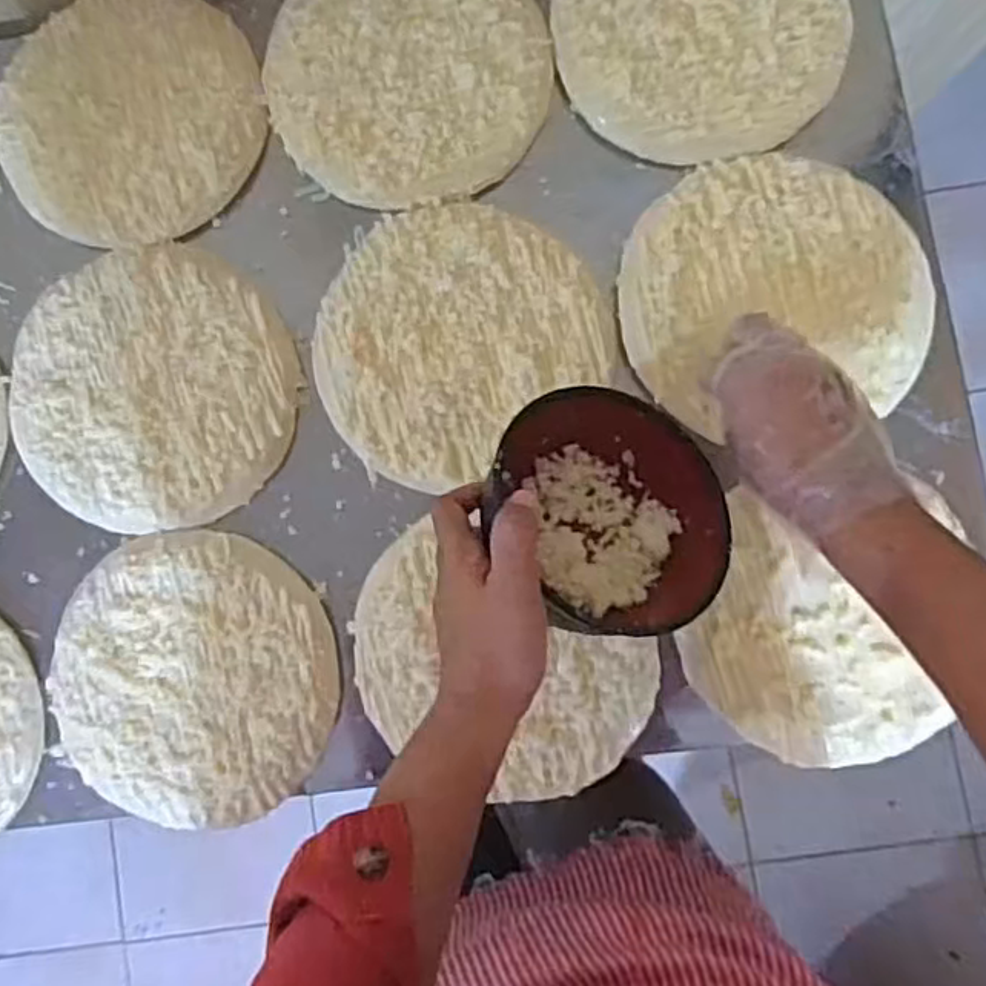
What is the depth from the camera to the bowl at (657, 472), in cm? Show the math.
Opposite edges: (479, 510), (729, 512)
Real size across the line of sight ≈ 15.0 cm
Size in pixels = √((729 − 479)² + (512 − 510)²) = 250 px
Focal length ≈ 900 px
Distance = focal length × real size / size in pixels = 900 × 15.0 / 250 = 54.0 cm
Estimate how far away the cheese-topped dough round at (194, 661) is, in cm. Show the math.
Opposite edges: (194, 529), (194, 830)
Real size across the line of sight ≈ 21.0 cm
Size in pixels = 830 − 529 = 301 px
Distance = focal length × real size / size in pixels = 900 × 21.0 / 301 = 62.8 cm
